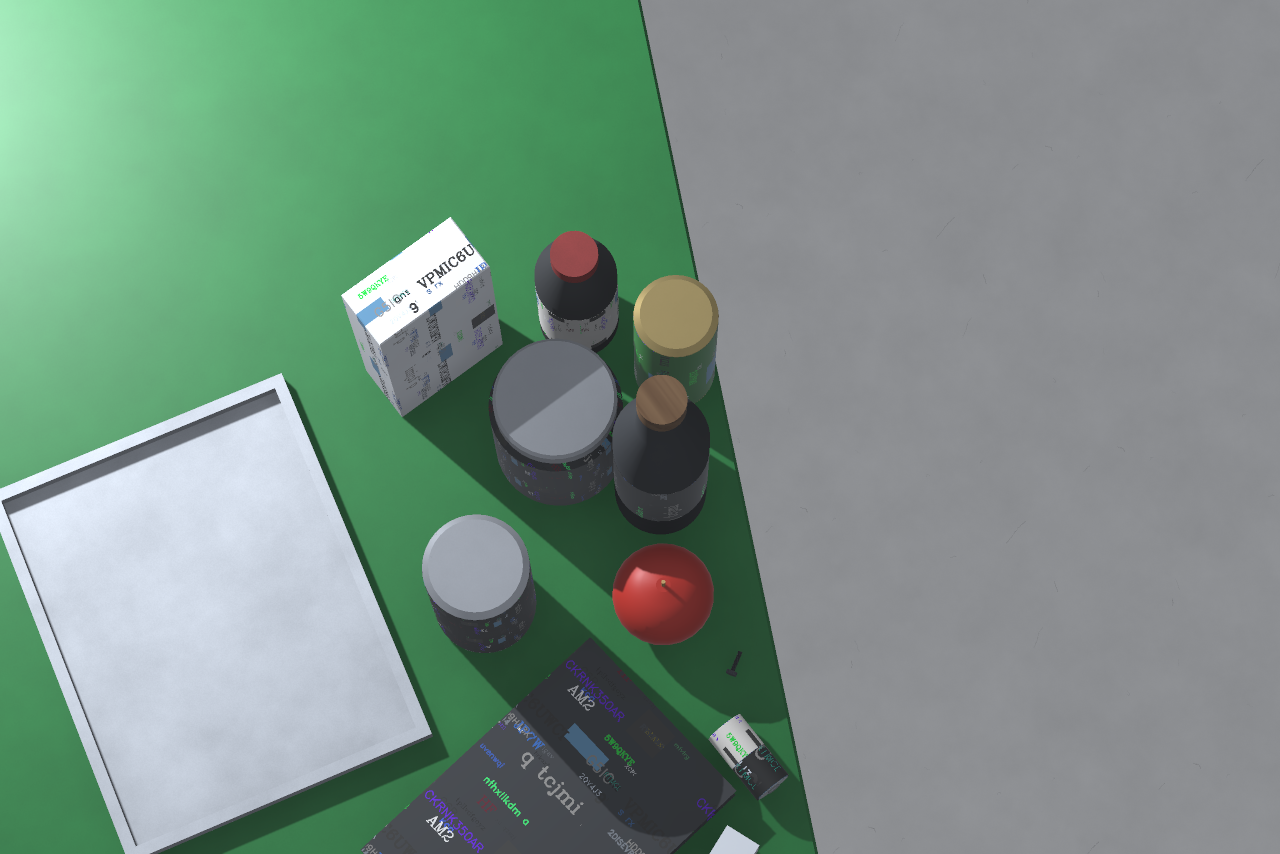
> The jar seen at (555, 421) and pixel (667, 477): distance, in cm? Round it. Say it as you would aloud.
eight centimetres
> Need depth of the can seen at (480, 583) from the camera. Use cm. Round it. Say it as you would aloud.
one hundred ninety-one centimetres
> How far back from the lens is the bottle seen at (661, 457), in cm? Round it. Say it as you would aloud.
one hundred eighty-eight centimetres
